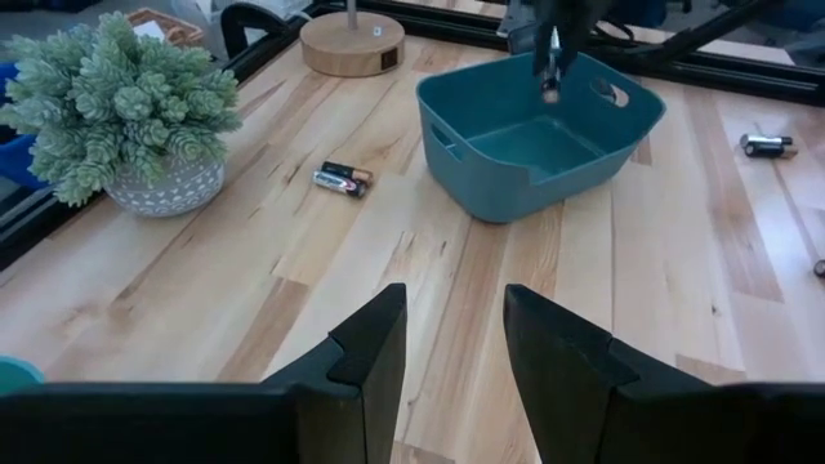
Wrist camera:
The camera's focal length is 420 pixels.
<question>What's the fingertip-to-target distance if the target is the battery at 351,187?
[A] 0.284 meters [B] 0.165 meters</question>
<answer>[A]</answer>
<question>Figure out whether the larger teal tray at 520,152 lies left or right of the hand.
[A] right [B] left</question>
<answer>[A]</answer>
<question>How far does the arm still need to advance before the fingertips are even with the larger teal tray?
[A] 1.482 meters [B] 0.712 meters [C] 0.342 meters</question>
<answer>[C]</answer>
